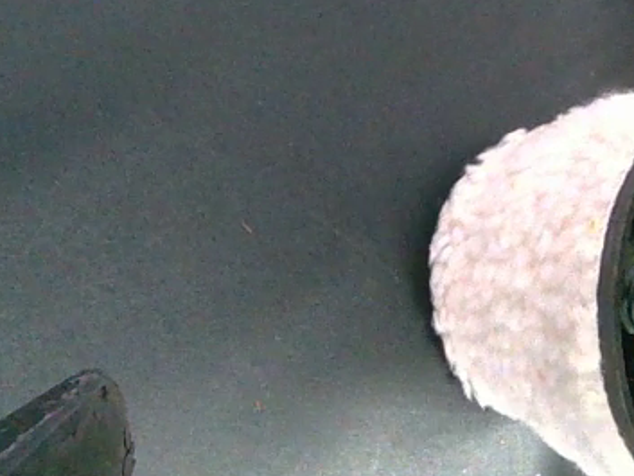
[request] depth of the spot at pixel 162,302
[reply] Estimated at 0.172m.
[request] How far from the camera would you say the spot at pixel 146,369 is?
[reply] 0.170m from the camera.
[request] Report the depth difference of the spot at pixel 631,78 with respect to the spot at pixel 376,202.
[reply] 0.050m behind.
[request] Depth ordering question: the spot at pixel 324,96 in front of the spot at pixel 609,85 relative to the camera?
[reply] yes
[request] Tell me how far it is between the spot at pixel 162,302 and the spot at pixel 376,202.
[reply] About 0.064m.
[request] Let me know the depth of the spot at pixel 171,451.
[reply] It's about 0.172m away.
